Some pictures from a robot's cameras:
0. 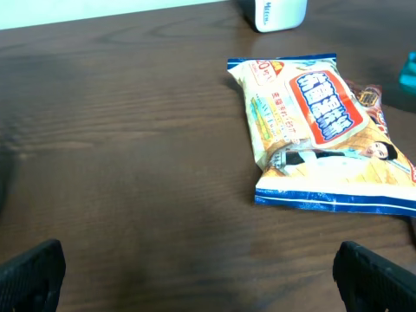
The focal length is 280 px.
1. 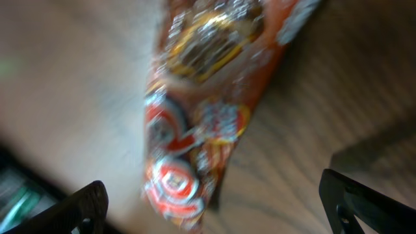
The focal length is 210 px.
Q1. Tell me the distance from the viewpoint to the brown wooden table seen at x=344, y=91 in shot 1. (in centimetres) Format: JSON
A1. {"value_cm": 7.8}

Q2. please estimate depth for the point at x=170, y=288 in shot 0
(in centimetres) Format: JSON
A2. {"value_cm": 20.5}

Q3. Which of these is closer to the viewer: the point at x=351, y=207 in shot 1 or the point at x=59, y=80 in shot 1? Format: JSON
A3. {"value": "point at x=351, y=207 in shot 1"}

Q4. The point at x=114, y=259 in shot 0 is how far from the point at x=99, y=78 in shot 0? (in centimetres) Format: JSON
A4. {"value_cm": 26.2}

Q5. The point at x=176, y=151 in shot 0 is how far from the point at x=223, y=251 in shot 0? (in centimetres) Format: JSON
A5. {"value_cm": 11.6}

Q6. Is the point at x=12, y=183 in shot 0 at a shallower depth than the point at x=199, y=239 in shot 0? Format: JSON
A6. {"value": false}

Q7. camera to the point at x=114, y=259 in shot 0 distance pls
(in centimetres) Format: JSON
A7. {"value_cm": 21.8}

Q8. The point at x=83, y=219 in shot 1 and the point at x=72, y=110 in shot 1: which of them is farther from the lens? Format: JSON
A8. {"value": "point at x=72, y=110 in shot 1"}

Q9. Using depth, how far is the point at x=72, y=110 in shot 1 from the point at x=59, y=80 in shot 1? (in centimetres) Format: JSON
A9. {"value_cm": 2.4}

